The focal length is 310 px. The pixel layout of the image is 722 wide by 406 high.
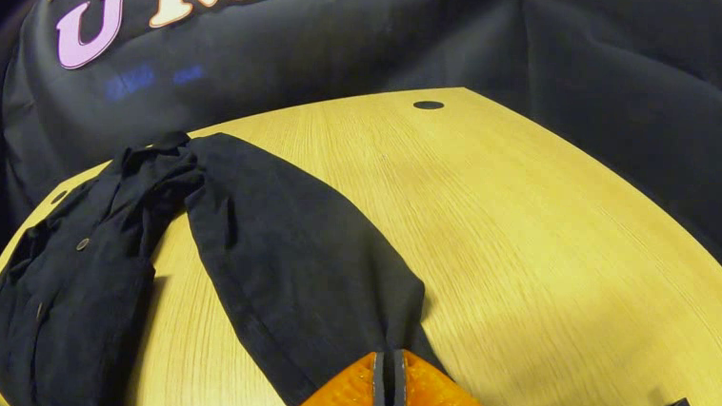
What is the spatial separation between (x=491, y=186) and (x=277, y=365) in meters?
0.23

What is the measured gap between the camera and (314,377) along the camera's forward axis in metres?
0.13

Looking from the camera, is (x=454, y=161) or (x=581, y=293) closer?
(x=581, y=293)

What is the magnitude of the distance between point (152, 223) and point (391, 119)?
343 millimetres

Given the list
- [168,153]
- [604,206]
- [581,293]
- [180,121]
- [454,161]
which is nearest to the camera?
[581,293]

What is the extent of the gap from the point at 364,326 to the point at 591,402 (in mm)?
131

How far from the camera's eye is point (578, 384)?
0.10 meters

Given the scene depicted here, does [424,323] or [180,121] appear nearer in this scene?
[424,323]

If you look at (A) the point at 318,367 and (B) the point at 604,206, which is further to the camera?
(B) the point at 604,206

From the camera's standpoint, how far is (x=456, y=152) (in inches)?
12.58

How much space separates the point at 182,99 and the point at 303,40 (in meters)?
0.34

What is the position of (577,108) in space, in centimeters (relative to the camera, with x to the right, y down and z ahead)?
(54.7, -30.8, 64.6)

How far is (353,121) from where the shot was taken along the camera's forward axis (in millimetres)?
452

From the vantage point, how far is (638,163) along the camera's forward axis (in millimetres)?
509

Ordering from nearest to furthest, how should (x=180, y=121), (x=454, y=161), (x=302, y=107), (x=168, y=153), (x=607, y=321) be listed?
(x=607, y=321) < (x=454, y=161) < (x=168, y=153) < (x=302, y=107) < (x=180, y=121)

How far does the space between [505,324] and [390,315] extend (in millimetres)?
63

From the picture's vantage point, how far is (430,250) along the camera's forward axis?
19.7cm

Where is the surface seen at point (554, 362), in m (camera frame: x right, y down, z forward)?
(0.098, 0.087, 0.116)

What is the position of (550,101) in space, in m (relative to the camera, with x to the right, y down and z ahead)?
(0.516, -0.352, 0.732)

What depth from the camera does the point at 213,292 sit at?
188 millimetres

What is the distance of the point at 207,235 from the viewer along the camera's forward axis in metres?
0.24

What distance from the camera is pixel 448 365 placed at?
128 mm

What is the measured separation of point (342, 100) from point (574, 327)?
0.57m
